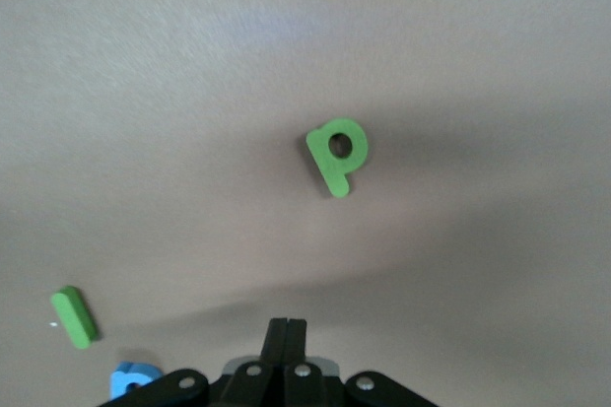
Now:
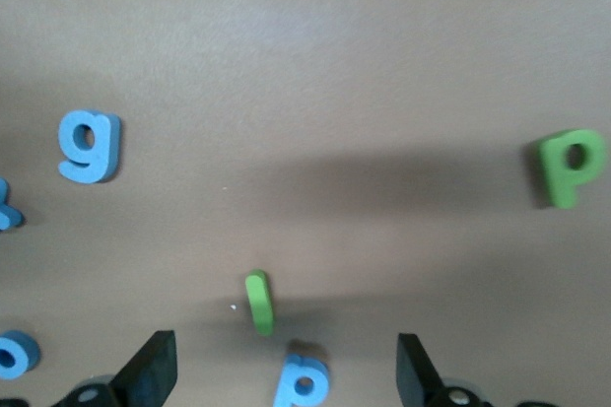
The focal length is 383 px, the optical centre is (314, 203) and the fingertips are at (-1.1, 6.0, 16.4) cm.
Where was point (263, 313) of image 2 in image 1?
[76, 328]
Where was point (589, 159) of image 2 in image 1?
[353, 146]
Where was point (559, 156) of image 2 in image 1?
[323, 147]
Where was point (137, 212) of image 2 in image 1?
out of view
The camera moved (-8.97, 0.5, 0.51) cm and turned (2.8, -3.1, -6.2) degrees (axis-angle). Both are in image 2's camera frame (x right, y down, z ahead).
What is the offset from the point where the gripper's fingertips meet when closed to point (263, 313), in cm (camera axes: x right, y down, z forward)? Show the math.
Same point in image 1: (76, 328)
Lens distortion: small
With the camera's turn undone = (76, 328) rotated by (-2.8, 3.1, 6.2) degrees = (88, 319)
Parallax in x = 88 - 263 = -175 px
Pixels from centre = 88 - 314 = -226 px
Depth = (focal length × move right - pixels from centre × move ahead) / parallax = (383 × (-8.97) - (-226) × 0.51) / (-175) = (-3435.51 - (-115.26)) / (-175) = -3320.25 / (-175) = 19.0 cm
Right of the camera = (x - centre x) × depth / focal length = (263 - 314) × 19.0 / 383 = -2.5 cm
Down from the camera = (y - centre y) × depth / focal length = (313 - 203) × 19.0 / 383 = 5.5 cm
Offset = (right, down, depth) - fingertips = (-2.5, 5.5, 19.0) - (-1.1, 6.0, 16.4) = (-1.4, -0.5, 2.6) cm
Between the fingers? no
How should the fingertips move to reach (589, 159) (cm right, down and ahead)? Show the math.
Same point in image 1: (353, 146)
Lens distortion: small
With the camera's turn undone = (353, 146) rotated by (-2.8, 3.1, 6.2) degrees = (379, 170)
Parallax in x = 379 - 589 = -210 px
Pixels from centre = 379 - 314 = 65 px
Depth = (focal length × move right - pixels from centre × move ahead) / parallax = (383 × (-8.97) - 65 × 0.51) / (-210) = (-3435.51 - 33.15) / (-210) = -3468.66 / (-210) = 16.5 cm
Right of the camera ≈ 12.0 cm
Down from the camera ≈ -1.9 cm
Offset = (right, down, depth) - fingertips = (12.0, -1.9, 16.5) - (-1.1, 6.0, 16.4) = (13.1, -7.9, 0.1) cm
Between the fingers? no
